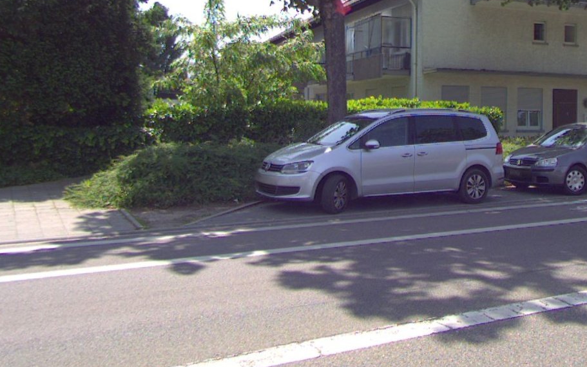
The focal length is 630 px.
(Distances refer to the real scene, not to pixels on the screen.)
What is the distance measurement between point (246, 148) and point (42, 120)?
502cm

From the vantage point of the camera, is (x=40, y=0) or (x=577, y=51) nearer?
(x=40, y=0)

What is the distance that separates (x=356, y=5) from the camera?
30.2 meters

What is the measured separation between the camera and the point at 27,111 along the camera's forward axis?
14836 mm

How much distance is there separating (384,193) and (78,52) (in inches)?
292

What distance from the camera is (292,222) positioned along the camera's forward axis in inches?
369

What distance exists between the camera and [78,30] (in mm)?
14331

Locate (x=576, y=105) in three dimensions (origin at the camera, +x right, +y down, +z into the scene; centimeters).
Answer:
(1230, -320, 2635)

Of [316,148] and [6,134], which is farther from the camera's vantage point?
[6,134]

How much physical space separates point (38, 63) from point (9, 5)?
1.35m

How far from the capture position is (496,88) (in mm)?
25271

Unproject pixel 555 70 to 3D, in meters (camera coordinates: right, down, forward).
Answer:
(10.62, -4.32, 24.44)

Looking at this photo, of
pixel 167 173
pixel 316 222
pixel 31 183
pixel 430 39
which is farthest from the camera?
pixel 430 39

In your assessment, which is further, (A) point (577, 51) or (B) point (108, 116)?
(A) point (577, 51)

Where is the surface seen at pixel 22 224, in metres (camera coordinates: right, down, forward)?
(-3.70, 0.52, 9.32)

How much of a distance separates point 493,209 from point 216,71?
1048 cm

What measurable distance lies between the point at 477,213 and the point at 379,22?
62.9 feet

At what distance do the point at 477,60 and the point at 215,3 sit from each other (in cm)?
1248

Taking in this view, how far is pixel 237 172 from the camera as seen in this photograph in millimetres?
12247

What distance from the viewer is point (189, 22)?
17.3m

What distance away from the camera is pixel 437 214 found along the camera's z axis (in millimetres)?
9827

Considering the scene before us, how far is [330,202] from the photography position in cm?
1050

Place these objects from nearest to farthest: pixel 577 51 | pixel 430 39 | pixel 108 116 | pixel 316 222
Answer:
pixel 316 222 < pixel 108 116 < pixel 430 39 < pixel 577 51
